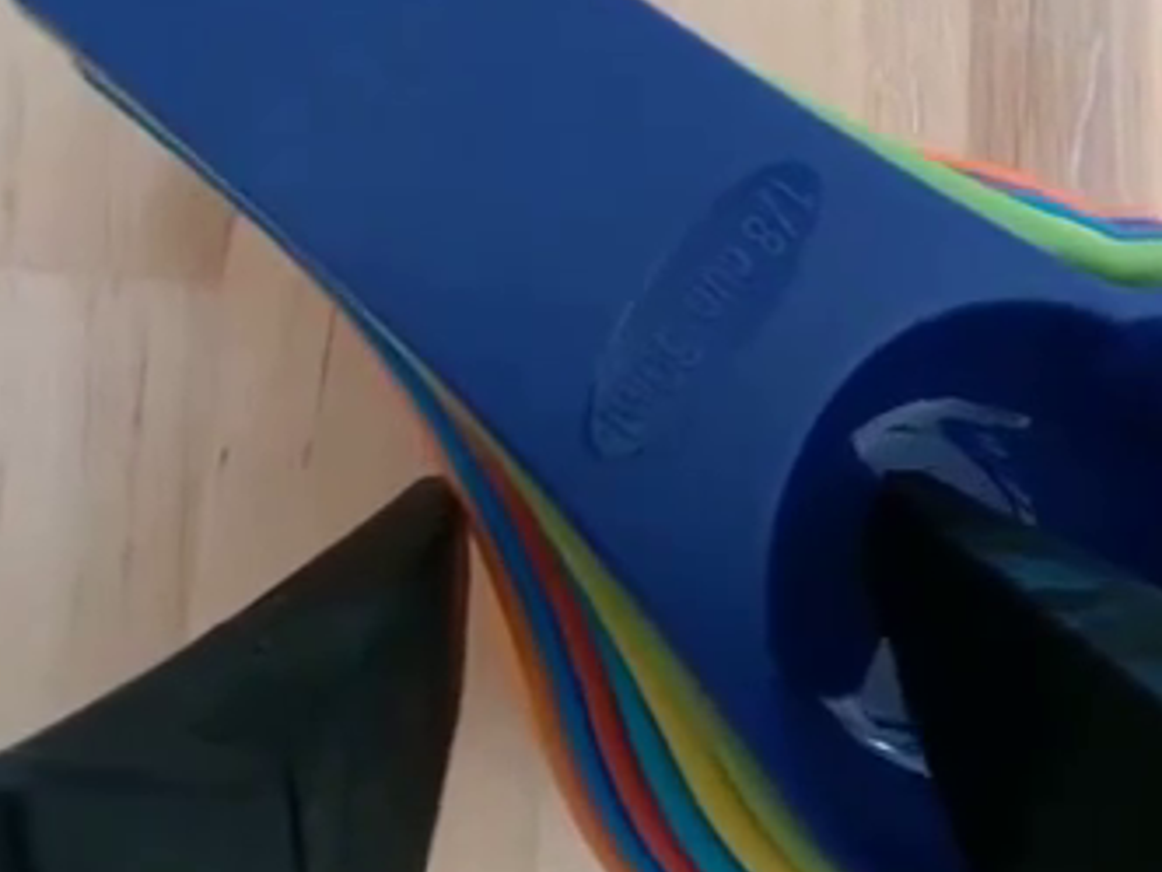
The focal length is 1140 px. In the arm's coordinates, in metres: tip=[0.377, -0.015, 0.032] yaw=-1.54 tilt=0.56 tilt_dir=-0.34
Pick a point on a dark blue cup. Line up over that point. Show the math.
Dark blue cup: at (621, 316)
Going straight down, the gripper lands at: (684, 515)
Offset right in the picture ≈ -0.015 m
Offset up in the picture ≈ 0.014 m
Picture right, in the arm's axes = (cos(yaw), sin(yaw)) = (cos(-1.54), sin(-1.54)) = (0.031, -1.000)
Picture up, in the arm's axes = (-sin(yaw), cos(yaw)) = (1.000, 0.031)
Move = offset right · picture right + offset up · picture up = -0.015 · (0.031, -1.000) + 0.014 · (1.000, 0.031) = (0.014, 0.015) m
Target = tip + move = (0.377, -0.015) + (0.014, 0.015) = (0.391, 0.000) m
Length of the move = √(0.014² + 0.015²) = 0.021 m
Lined up already (within 0.02 m)? 0.021 ≥ 0.02, so no
